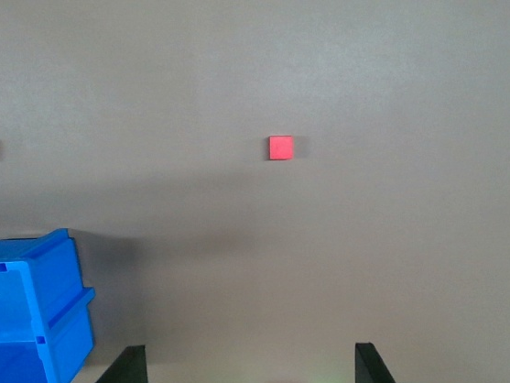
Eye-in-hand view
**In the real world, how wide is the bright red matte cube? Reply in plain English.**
The bright red matte cube measures 3.6 cm across.

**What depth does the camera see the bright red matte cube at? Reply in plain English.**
The bright red matte cube lies at roughly 55.1 cm from the camera.

